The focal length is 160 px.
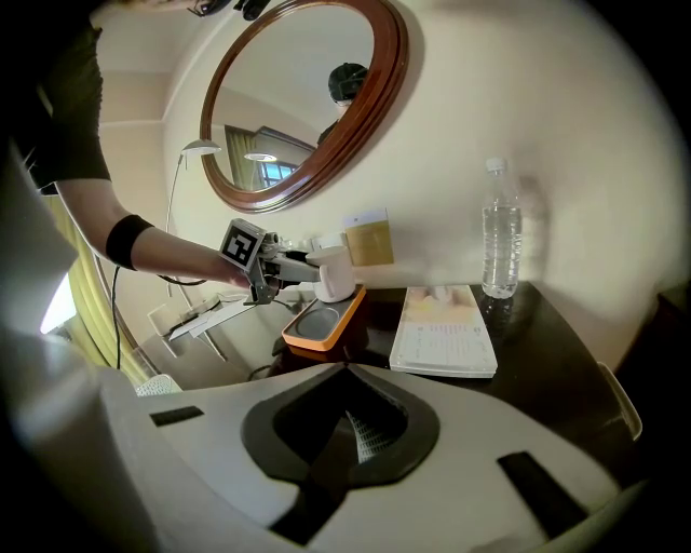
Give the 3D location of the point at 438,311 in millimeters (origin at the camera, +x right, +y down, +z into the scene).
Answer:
(134, 46, 221)

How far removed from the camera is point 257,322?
0.352 m

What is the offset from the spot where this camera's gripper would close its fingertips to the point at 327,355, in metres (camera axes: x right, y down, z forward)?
(-0.022, 0.053, 0.109)

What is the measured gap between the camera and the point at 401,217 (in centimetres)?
30.5

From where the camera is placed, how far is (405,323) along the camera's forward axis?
0.722ft

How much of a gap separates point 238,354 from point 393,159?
0.468 meters

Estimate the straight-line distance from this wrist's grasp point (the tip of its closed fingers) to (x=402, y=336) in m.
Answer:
0.124

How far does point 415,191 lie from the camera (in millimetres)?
275

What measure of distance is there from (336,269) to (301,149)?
29.8 cm

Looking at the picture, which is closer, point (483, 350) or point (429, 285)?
point (483, 350)

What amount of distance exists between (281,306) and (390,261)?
29.7cm

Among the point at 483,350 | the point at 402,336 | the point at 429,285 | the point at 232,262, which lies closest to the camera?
the point at 483,350

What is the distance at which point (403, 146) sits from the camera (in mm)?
247

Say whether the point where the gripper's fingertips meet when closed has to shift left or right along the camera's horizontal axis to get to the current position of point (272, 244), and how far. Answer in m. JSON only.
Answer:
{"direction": "left", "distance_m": 0.127}

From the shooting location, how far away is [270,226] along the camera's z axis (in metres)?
0.450

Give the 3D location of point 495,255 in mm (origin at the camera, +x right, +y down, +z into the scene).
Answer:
(246, -42, 217)

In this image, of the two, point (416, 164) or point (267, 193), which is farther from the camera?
point (267, 193)

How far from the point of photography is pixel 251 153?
0.377 metres

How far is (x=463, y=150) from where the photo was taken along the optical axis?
20.8 centimetres

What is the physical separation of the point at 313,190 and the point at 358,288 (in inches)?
9.69

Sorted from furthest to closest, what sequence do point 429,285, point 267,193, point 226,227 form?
point 226,227 > point 267,193 > point 429,285

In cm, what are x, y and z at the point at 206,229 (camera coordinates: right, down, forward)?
(-69.2, -24.9, 63.0)

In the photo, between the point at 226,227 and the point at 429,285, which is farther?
the point at 226,227

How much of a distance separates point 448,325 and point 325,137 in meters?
0.411

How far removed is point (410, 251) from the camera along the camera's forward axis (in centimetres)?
32.4

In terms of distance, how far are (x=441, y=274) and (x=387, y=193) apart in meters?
0.200

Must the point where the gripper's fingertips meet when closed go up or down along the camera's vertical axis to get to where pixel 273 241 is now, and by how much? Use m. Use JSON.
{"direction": "up", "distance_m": 0.124}
